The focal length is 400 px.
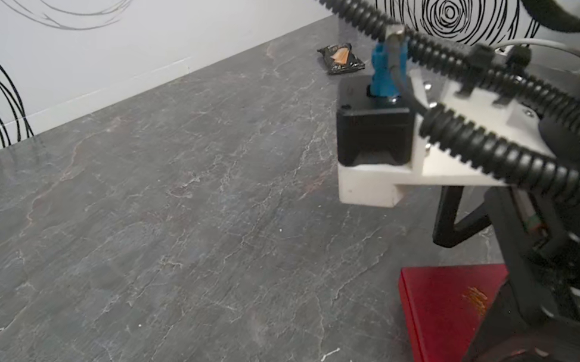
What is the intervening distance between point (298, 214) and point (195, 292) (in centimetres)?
11.7

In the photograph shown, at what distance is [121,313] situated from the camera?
302 mm

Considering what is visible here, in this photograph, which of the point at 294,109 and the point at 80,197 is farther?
the point at 294,109

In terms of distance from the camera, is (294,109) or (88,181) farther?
(294,109)

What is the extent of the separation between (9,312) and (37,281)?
2.9 centimetres

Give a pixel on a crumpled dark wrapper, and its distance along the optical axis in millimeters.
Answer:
(338, 59), 603 millimeters

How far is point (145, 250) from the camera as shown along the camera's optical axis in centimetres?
35.2

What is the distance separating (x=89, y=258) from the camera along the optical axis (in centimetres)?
34.8

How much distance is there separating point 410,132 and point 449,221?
0.409 feet

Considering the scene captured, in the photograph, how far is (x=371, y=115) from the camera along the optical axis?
157mm

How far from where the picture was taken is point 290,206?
1.259ft

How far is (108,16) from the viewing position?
0.569 meters

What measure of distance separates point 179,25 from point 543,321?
62.1cm

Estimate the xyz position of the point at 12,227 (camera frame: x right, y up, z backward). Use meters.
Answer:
(-0.263, -0.043, -0.384)

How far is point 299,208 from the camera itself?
38.1cm

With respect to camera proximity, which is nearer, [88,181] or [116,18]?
[88,181]

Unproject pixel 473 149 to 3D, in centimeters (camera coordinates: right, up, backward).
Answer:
(4.9, 0.8, -10.8)

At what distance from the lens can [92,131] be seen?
1.682 feet
